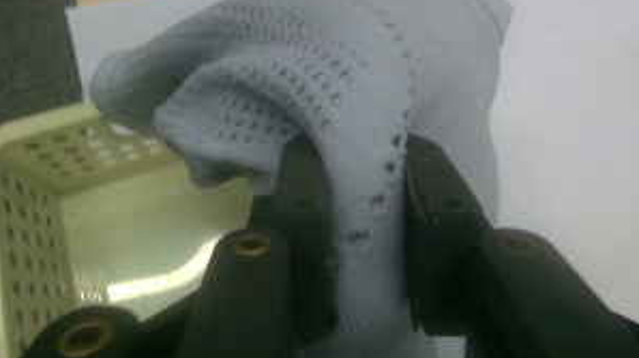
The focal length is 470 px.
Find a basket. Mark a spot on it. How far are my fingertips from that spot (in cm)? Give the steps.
Where the fingertips would meet: pixel (352, 174), depth: about 11.4 cm
Basket: pixel (20, 198), depth: about 27.1 cm
Ahead = object depth - fingertip depth = 27.1 - 11.4 = 15.7 cm
Right of the fingertips: about -18.1 cm
Down from the fingertips: about 2.4 cm
Total distance = sqrt(ahead^2 + right^2 + down^2) = sqrt(15.7^2 + (-18.1)^2 + 2.4^2) = 24.1 cm
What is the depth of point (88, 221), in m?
0.321
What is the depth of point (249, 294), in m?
0.061
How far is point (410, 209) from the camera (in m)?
0.087
